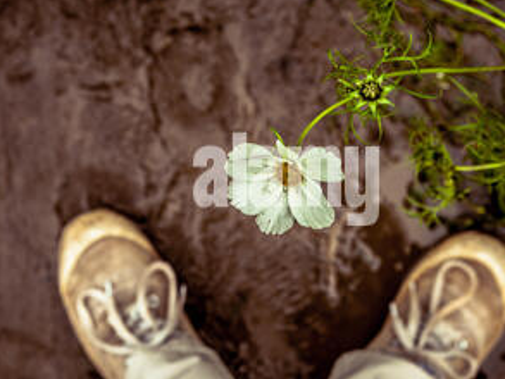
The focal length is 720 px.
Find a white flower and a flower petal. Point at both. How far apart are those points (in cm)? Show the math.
White flower: pixel (283, 185), depth: about 43.9 cm
Flower petal: pixel (255, 195), depth: about 43.7 cm
Offset in the image plane: about 1.8 cm
Depth offset = 43.9 - 43.7 = 0.2 cm
Total distance = sqrt(offset in the image plane^2 + depth offset^2) = sqrt(1.8^2 + 0.2^2) = 1.8 cm
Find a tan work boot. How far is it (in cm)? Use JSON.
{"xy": [118, 292], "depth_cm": 83.1}
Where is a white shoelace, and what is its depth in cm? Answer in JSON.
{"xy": [435, 328], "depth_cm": 80.6}
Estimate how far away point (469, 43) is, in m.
0.76
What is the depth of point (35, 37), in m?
0.79
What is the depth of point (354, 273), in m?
0.78
